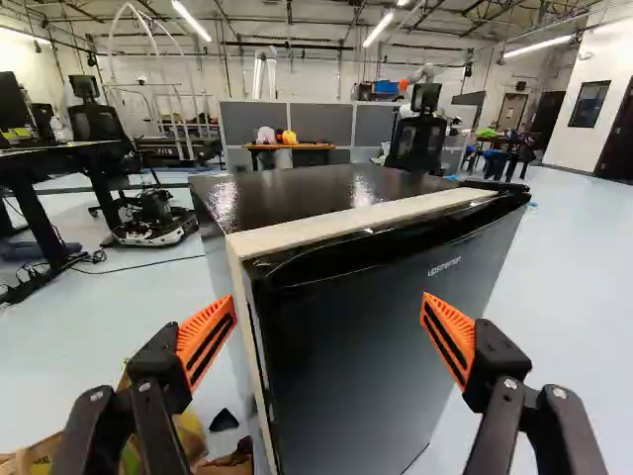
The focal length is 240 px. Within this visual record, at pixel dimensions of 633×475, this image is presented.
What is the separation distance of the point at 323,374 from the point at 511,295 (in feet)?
5.293

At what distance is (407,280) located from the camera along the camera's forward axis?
0.847 feet

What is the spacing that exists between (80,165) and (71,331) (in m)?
1.098

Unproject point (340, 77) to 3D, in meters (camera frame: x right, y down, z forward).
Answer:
(0.407, -4.776, 6.629)

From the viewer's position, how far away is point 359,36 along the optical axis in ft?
20.649

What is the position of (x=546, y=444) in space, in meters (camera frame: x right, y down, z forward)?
(0.092, 0.083, 0.094)

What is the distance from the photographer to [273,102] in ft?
8.825

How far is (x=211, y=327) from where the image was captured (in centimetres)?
14.6

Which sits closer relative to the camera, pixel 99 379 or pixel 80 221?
pixel 99 379

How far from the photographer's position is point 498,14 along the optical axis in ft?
18.335

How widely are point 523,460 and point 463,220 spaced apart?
869 millimetres

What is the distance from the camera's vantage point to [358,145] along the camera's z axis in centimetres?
321.8

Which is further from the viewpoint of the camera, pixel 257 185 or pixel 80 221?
pixel 80 221

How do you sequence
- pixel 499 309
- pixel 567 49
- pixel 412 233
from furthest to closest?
pixel 567 49 → pixel 499 309 → pixel 412 233

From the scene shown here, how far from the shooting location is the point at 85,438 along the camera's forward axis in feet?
0.269

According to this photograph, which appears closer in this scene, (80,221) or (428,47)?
(80,221)

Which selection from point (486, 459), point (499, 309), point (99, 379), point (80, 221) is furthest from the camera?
point (80, 221)

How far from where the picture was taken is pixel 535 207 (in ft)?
10.061

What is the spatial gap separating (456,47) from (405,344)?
31.122 feet

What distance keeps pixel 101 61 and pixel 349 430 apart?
8397 mm

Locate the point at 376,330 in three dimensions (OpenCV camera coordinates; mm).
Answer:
(55, 92, 262)

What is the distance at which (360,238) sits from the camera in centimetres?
21.8

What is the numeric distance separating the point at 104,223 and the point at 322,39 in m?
6.910
